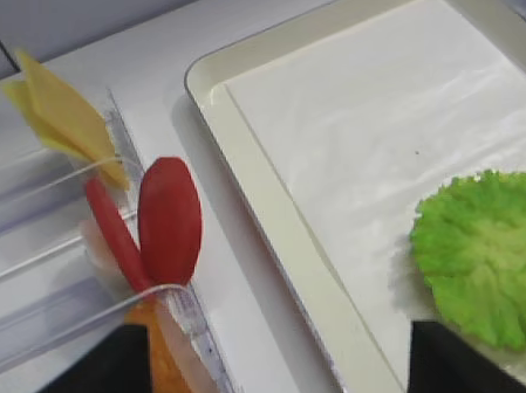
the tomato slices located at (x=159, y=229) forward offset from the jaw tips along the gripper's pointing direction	8.9 in
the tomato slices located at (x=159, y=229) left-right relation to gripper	left
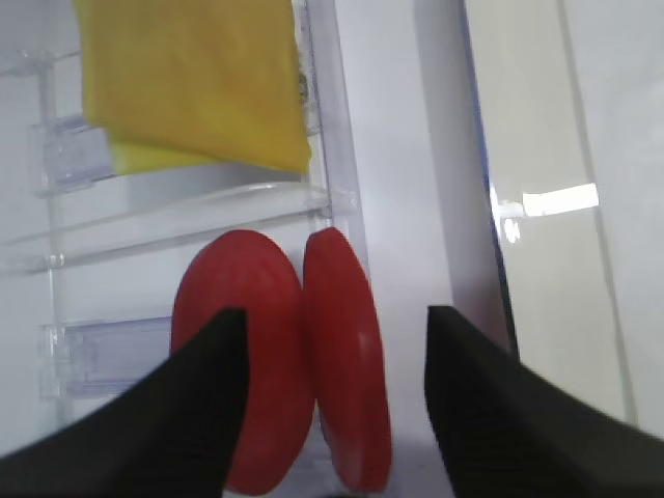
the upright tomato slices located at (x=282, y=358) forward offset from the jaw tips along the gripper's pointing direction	2.0 in
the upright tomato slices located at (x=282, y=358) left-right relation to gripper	left
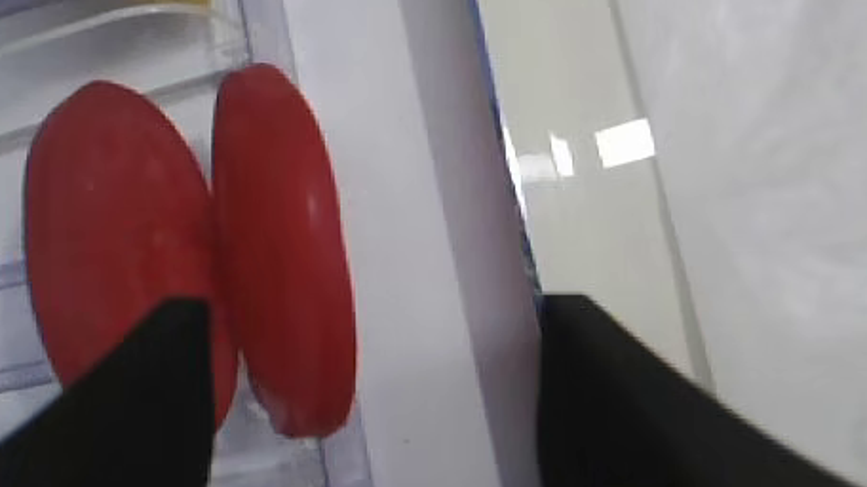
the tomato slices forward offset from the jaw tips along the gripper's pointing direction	2.4 in
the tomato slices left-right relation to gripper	left
